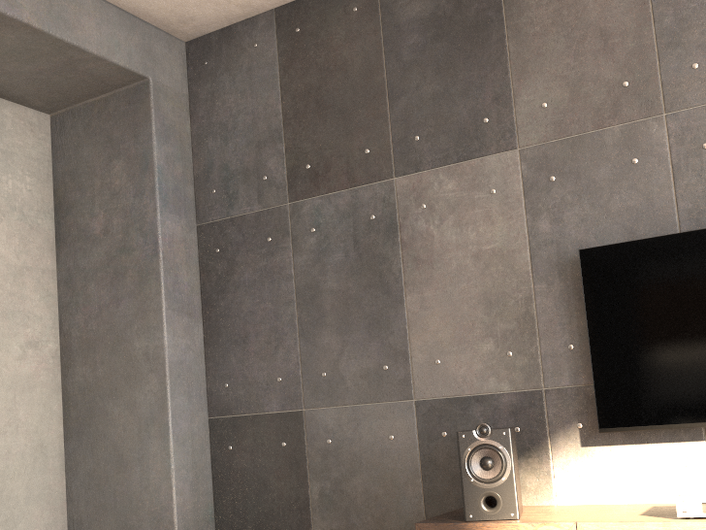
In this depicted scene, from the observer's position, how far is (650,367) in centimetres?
327

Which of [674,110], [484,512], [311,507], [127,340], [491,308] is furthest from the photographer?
[127,340]

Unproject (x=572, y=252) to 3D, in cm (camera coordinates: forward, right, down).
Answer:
(355, 89, -5)

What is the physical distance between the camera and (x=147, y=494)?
13.5 feet

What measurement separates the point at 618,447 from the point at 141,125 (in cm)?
276

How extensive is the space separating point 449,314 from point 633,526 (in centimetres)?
126

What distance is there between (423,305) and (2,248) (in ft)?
7.09

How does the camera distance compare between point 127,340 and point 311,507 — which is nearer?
point 311,507

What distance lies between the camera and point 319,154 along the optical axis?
165 inches

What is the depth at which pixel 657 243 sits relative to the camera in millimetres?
3311

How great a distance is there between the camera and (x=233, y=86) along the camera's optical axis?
451cm

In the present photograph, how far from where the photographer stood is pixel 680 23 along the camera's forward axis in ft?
11.4

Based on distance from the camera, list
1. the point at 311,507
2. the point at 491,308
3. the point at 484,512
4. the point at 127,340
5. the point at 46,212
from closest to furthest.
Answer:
the point at 484,512 < the point at 491,308 < the point at 311,507 < the point at 127,340 < the point at 46,212

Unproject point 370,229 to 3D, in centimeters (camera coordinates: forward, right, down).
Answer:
(401, 8, -16)

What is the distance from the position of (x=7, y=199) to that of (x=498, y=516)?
293 centimetres

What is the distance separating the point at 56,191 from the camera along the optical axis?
4651 millimetres

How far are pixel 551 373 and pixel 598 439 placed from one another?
0.32m

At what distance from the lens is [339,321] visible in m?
4.03

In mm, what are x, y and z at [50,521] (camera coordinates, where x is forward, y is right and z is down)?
(4250, -1551, 1315)

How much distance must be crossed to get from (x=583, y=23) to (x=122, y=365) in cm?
266

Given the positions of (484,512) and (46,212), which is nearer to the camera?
(484,512)

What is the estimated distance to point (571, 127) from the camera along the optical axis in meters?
3.62
